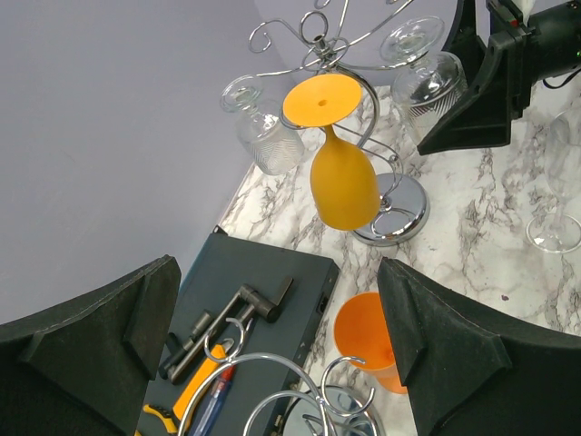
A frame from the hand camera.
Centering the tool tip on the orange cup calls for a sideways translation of eighty-nine millimetres right.
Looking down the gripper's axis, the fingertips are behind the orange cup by eighty-nine millimetres.
